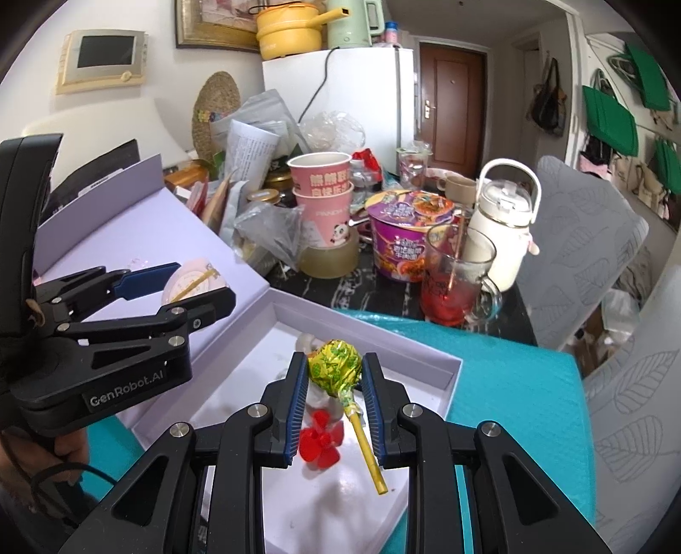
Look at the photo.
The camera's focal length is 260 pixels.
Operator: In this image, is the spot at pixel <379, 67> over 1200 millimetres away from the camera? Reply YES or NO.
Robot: NO
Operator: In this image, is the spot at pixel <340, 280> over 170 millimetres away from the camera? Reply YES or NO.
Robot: YES
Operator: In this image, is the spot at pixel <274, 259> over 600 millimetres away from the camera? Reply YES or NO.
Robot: NO
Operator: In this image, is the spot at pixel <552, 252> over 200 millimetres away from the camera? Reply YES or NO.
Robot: YES
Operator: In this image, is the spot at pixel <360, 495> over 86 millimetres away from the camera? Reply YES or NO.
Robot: YES
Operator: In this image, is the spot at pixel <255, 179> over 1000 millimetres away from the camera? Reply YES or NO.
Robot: NO
